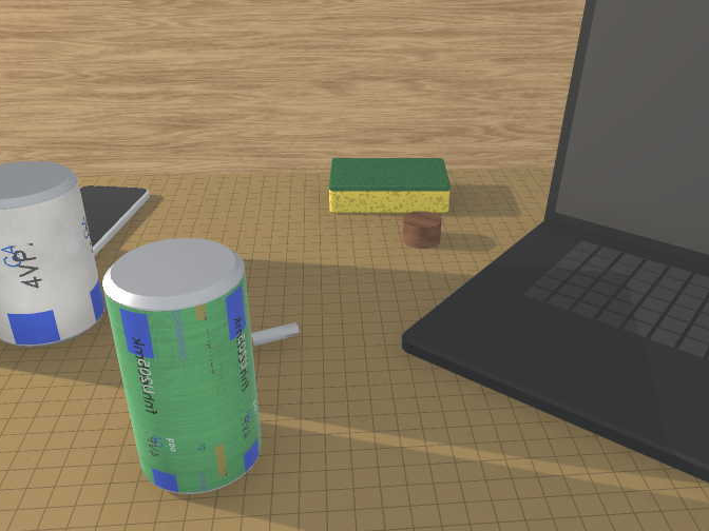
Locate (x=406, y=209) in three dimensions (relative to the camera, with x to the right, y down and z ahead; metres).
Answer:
(0.050, -0.054, 0.682)

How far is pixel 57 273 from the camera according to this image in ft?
1.57

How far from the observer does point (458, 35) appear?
1.02 meters

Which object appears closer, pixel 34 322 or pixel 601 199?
pixel 34 322

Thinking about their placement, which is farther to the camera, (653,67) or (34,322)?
(653,67)

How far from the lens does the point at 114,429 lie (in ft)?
1.40

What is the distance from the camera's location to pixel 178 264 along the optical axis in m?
0.35

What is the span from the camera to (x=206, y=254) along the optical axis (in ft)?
1.17

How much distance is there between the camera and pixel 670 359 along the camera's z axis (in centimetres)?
45.7

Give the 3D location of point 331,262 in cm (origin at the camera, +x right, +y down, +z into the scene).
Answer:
(-1.9, -0.2, 60.1)

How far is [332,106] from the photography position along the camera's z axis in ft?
3.48

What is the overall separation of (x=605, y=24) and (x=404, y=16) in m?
0.48

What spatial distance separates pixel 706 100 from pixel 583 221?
0.460ft

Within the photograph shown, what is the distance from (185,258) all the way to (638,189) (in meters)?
0.40

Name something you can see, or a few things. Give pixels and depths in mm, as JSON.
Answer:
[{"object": "laptop", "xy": [694, 253], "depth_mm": 571}, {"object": "can", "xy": [31, 251], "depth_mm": 464}, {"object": "cylinder", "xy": [421, 230], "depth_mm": 613}, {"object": "sponge", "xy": [388, 185], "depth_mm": 671}]

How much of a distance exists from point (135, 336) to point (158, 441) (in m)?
0.06

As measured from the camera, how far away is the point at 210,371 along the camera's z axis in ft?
1.13

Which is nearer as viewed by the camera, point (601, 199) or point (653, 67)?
point (653, 67)
